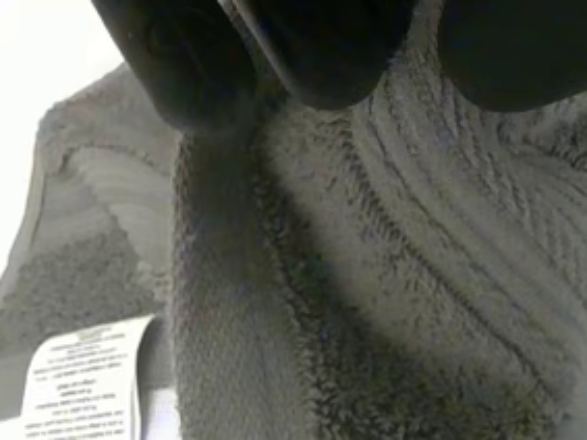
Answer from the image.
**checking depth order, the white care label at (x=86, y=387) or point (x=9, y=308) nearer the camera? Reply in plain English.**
That's the white care label at (x=86, y=387).

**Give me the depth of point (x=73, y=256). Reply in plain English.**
Roughly 12.6in from the viewpoint.

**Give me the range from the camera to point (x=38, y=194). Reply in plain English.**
13.9in, roughly.

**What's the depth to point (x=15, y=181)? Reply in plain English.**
Estimated at 15.5in.

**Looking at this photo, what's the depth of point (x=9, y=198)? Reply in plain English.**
15.3in.

